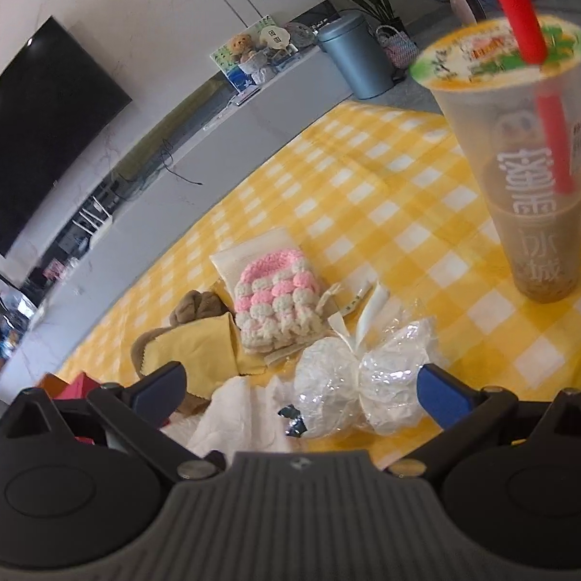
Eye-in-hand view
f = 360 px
- width of the pouch in scene: 77 mm
- distance camera to the tall milk-tea cup: 124 mm
- the pouch depth estimate: 286 mm
